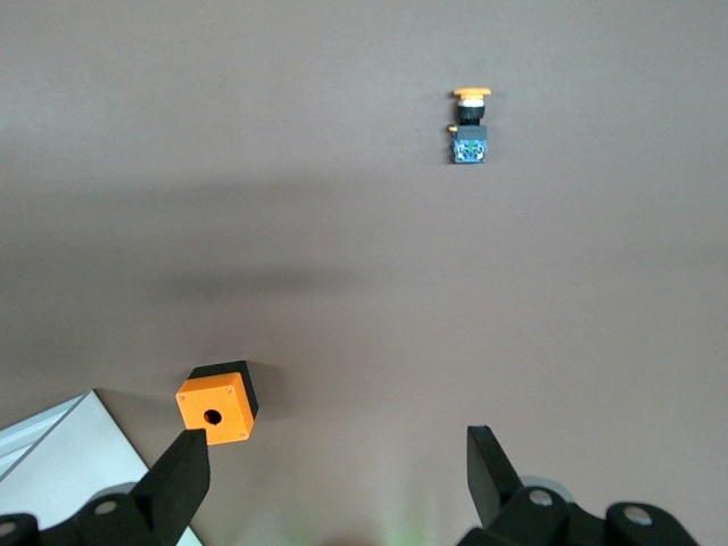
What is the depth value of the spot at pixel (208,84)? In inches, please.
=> 18.9 inches
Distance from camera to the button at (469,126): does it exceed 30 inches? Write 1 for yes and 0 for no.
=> 0
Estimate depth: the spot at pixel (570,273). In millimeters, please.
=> 549 millimeters
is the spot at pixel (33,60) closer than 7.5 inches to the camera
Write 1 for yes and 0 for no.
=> 0
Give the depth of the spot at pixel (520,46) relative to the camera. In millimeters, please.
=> 473 millimeters
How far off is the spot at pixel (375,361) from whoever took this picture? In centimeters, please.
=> 58.1 centimeters
